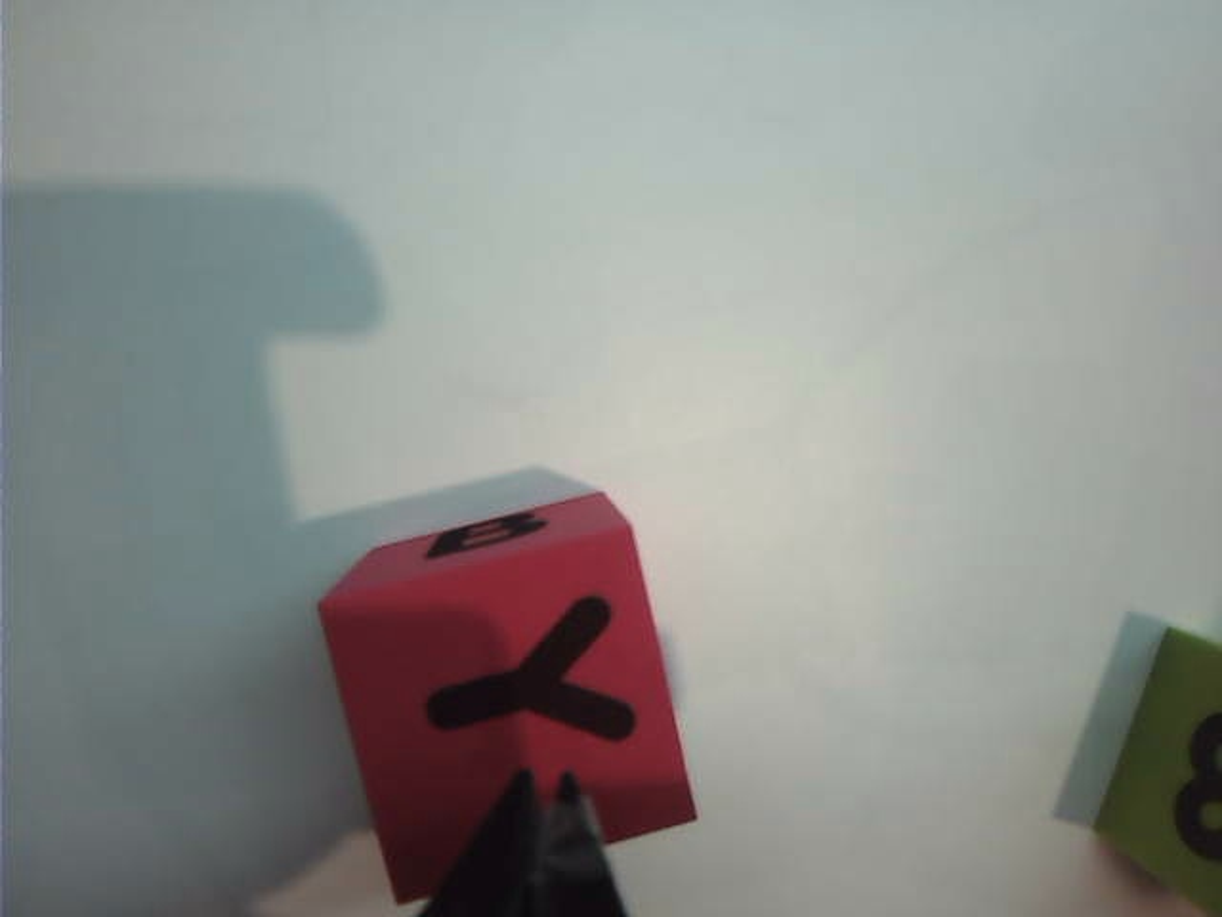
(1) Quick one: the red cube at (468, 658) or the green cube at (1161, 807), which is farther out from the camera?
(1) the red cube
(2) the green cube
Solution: (2)
